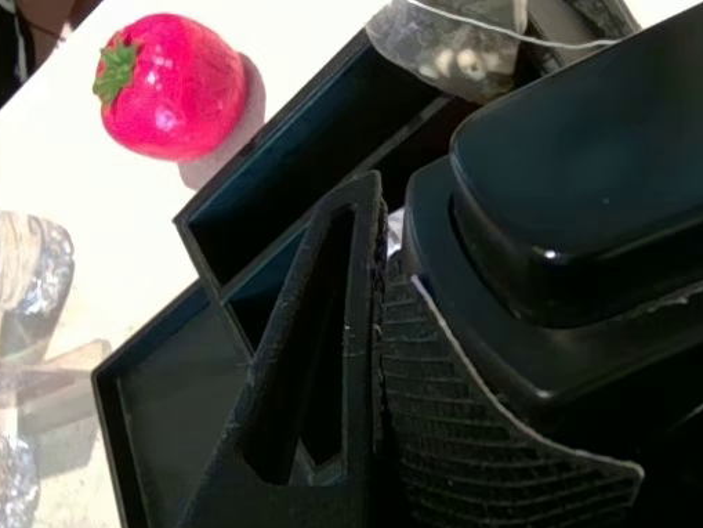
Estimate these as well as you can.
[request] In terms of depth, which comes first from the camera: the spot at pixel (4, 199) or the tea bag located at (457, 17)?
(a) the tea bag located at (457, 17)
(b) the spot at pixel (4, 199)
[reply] (a)
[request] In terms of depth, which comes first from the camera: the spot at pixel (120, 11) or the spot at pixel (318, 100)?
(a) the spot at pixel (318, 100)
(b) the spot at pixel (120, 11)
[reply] (a)
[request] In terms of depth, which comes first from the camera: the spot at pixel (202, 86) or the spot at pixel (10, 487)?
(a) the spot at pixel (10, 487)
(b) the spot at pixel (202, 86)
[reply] (b)
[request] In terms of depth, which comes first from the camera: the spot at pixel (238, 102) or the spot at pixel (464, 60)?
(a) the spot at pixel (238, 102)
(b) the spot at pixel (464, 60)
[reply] (b)
